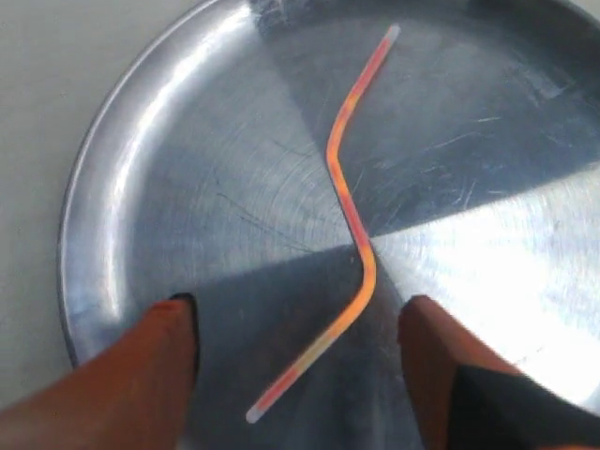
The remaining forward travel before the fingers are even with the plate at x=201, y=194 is 9.1 centimetres.
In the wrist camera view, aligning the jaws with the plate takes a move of 4.5 centimetres to the left and 0.4 centimetres up.
